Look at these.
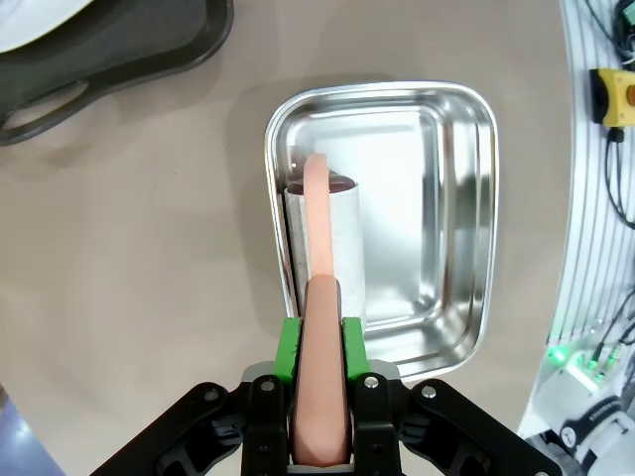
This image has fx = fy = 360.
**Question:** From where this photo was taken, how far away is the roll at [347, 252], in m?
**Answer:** 0.196m

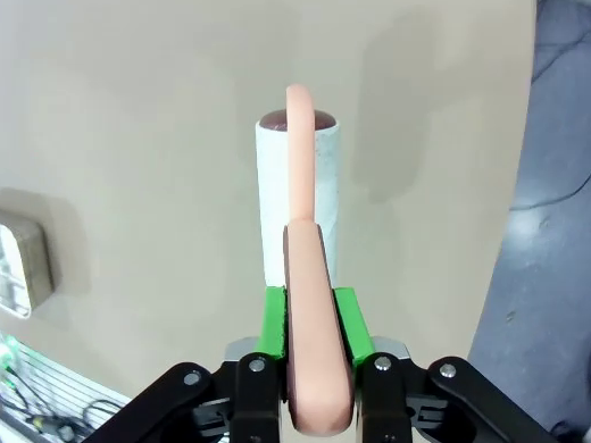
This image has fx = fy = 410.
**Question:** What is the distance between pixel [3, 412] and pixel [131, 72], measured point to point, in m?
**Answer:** 1.261m

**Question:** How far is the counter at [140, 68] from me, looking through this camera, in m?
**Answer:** 0.375m

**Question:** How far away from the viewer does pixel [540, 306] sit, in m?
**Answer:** 1.170m

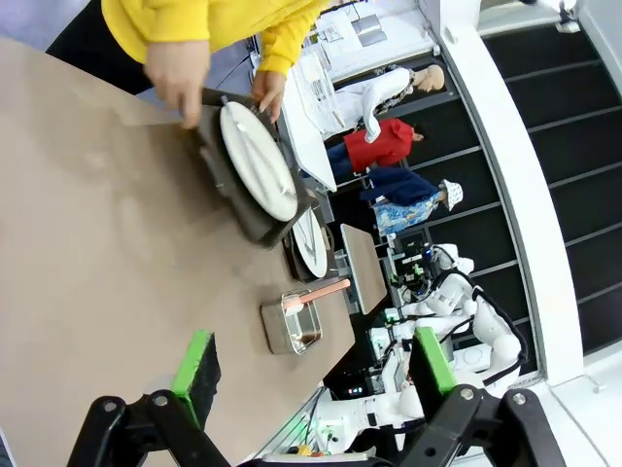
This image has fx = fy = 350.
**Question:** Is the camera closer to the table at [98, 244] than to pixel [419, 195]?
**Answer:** Yes

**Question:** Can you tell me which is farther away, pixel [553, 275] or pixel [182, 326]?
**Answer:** Pixel [553, 275]

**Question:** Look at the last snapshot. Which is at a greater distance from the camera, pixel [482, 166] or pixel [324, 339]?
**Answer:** Pixel [482, 166]

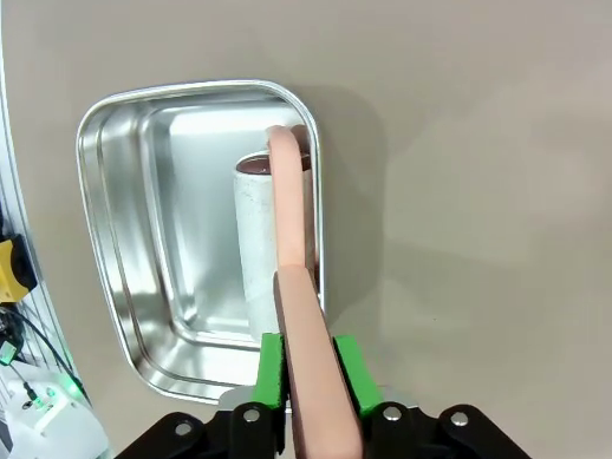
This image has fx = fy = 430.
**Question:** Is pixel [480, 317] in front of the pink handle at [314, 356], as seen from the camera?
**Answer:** No

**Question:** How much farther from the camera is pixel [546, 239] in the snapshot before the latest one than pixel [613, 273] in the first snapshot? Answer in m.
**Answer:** 3.400m

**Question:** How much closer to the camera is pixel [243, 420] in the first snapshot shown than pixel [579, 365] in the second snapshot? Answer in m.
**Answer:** 1.087m

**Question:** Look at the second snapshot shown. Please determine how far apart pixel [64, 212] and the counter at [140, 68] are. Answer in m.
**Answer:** 0.209m

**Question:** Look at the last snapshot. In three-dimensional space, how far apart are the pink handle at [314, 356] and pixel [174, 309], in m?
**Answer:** 0.186m

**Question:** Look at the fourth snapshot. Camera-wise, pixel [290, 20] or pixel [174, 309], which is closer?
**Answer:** Pixel [290, 20]

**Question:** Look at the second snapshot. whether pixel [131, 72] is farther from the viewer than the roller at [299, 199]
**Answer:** Yes

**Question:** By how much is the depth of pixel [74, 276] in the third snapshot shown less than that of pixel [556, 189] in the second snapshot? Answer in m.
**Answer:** 0.740m

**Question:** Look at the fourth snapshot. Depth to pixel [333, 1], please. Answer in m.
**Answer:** 0.207m

